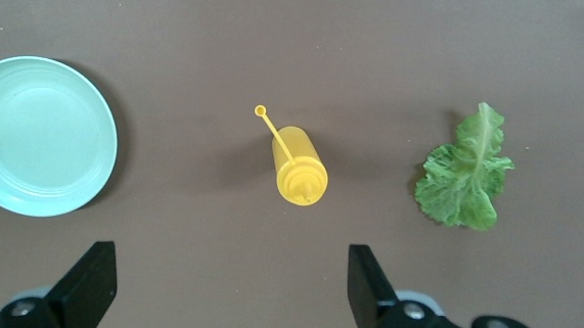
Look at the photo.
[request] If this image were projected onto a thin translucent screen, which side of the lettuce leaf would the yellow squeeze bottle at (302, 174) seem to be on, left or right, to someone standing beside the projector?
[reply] left
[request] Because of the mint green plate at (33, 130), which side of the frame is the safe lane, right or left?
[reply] right
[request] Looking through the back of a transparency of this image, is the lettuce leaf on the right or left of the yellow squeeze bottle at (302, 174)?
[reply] left
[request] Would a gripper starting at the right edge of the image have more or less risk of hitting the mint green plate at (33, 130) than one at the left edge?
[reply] less
